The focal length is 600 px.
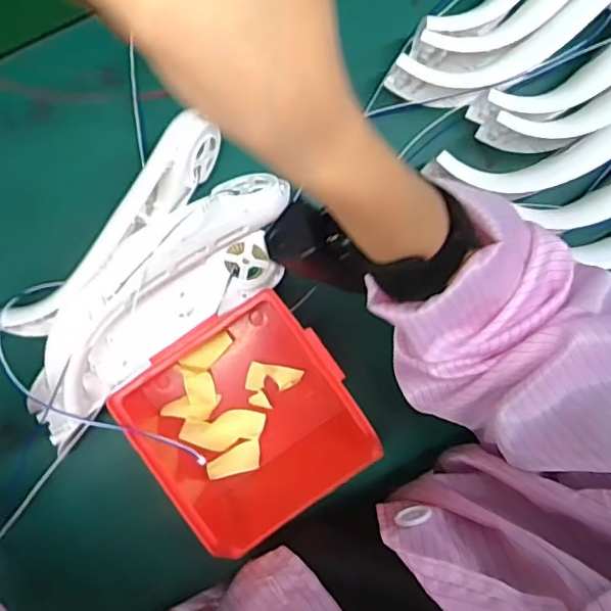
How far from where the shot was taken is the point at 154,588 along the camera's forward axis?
0.437 meters

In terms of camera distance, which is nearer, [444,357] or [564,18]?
[444,357]

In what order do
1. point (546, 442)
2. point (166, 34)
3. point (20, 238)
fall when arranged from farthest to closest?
point (20, 238), point (546, 442), point (166, 34)

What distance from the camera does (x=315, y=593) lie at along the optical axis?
31.4 cm

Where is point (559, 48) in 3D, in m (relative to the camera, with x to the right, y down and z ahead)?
(0.168, -0.170, 0.399)

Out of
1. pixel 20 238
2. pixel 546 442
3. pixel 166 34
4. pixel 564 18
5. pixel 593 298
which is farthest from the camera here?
pixel 20 238

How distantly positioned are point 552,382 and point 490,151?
20.2 centimetres

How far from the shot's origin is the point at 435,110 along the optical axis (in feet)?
1.430

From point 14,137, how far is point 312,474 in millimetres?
307

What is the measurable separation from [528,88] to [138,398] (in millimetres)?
348

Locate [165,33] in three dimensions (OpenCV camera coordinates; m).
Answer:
(-0.038, -0.074, 0.165)

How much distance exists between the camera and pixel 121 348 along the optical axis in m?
0.389

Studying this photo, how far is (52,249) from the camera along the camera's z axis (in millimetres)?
447

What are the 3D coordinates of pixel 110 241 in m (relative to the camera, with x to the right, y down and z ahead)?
(-0.119, -0.039, 0.370)

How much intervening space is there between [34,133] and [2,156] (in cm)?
2.7

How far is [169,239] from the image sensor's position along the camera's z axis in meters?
0.376

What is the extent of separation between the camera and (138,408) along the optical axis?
1.370 ft

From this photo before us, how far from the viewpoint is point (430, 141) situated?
0.429m

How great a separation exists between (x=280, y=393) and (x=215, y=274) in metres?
0.098

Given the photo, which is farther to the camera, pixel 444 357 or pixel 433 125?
pixel 433 125

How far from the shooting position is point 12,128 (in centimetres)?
41.1

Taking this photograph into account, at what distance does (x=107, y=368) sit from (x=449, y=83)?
0.290m

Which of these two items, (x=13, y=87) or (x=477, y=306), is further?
(x=13, y=87)
